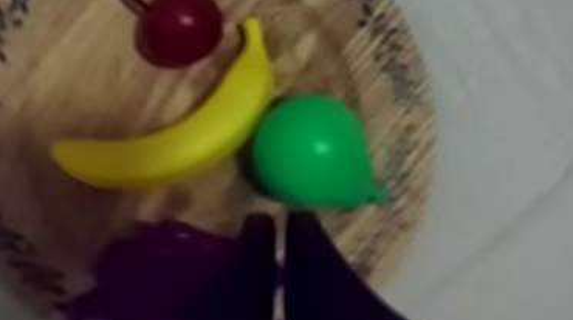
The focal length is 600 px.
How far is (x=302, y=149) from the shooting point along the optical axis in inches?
13.52

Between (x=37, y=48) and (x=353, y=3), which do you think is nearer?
(x=37, y=48)

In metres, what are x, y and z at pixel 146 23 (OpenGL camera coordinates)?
(-0.084, 0.081, -0.344)

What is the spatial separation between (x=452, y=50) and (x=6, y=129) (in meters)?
0.318

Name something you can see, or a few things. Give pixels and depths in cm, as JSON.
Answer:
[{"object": "banana", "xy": [169, 142], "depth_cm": 35.2}, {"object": "pear", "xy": [312, 152], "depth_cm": 34.4}]

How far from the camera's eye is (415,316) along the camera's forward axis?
417mm

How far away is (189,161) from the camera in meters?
0.354

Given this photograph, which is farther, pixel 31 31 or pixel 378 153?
pixel 378 153

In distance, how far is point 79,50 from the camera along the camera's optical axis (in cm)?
37.3

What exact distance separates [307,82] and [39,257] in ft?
0.703

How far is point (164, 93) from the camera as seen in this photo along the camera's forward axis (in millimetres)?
386

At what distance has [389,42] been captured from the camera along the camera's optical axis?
411 millimetres

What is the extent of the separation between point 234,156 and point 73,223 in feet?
0.379

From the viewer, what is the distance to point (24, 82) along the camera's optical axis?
362mm

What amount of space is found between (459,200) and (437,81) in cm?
8.8

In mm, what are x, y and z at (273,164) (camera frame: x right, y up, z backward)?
(-8, -3, -348)

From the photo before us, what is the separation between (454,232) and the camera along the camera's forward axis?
424 millimetres
